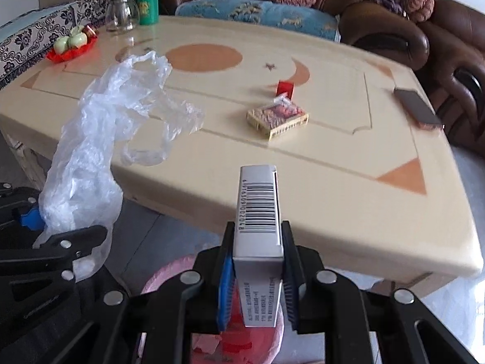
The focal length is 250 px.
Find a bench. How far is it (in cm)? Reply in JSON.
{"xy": [341, 191], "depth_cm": 34.1}
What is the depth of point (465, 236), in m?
0.30
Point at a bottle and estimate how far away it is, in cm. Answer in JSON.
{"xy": [147, 1], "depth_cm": 73.6}
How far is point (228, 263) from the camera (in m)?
0.09
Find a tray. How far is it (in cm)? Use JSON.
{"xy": [69, 53], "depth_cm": 55.4}
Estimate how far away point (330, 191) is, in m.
0.34
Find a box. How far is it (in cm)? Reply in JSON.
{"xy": [259, 208], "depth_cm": 11.4}
